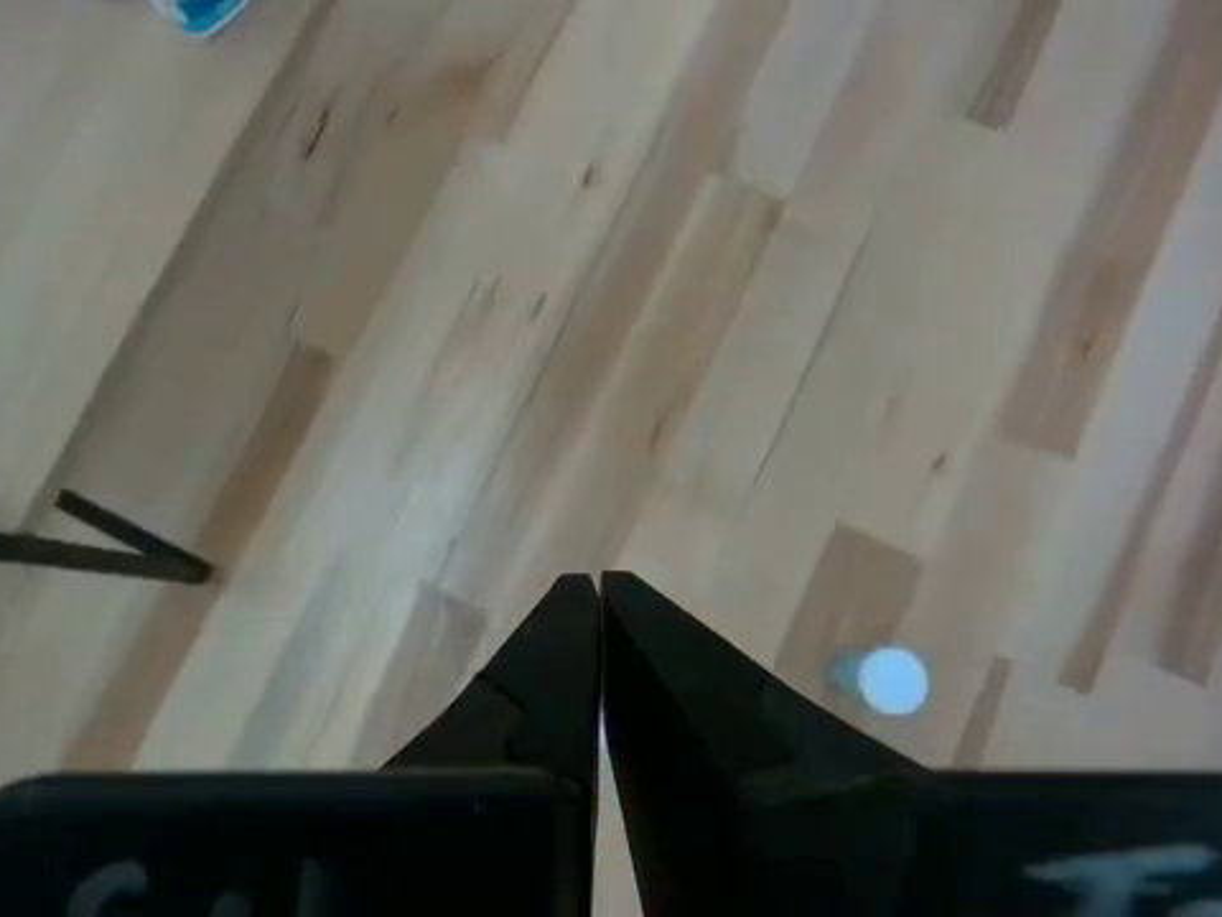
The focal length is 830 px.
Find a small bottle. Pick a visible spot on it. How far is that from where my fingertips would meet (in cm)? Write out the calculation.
Where the fingertips would meet: pixel (593, 612), depth ≈ 11.0 cm
Small bottle: pixel (879, 676), depth ≈ 33.4 cm
Ahead = object depth - fingertip depth = 33.4 - 11.0 = 22.4 cm
Right of the fingertips ≈ 13.7 cm
Down from the fingertips ≈ 6.5 cm
Distance = sqrt(ahead^2 + right^2 + down^2) = sqrt(22.4^2 + 13.7^2 + 6.5^2) = 27.0 cm
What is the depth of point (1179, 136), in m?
0.425
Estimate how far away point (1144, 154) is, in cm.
42.5
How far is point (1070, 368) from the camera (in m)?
0.410
